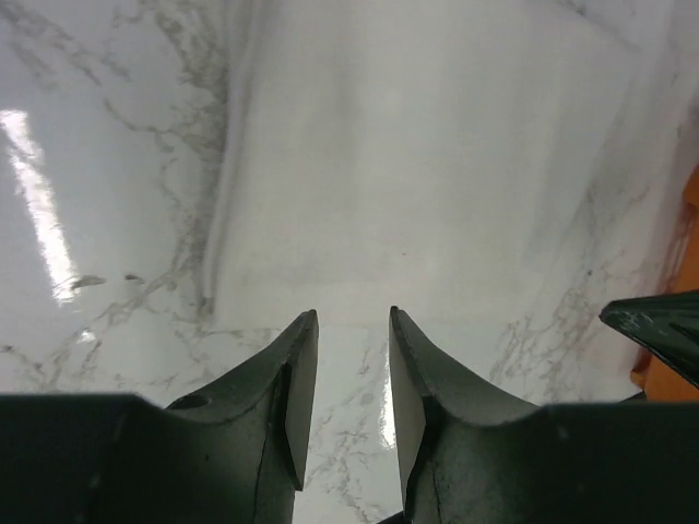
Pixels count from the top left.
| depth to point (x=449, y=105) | 263 mm |
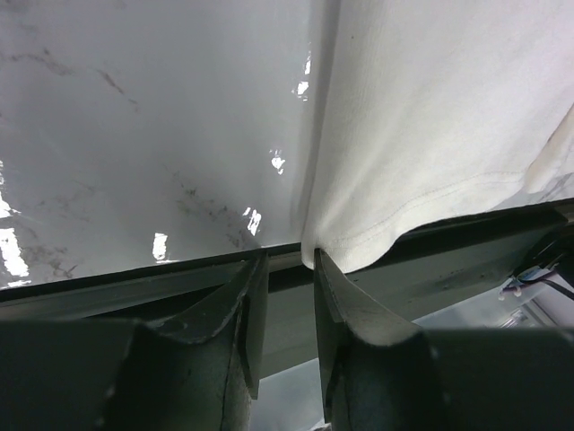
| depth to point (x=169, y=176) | 93 mm |
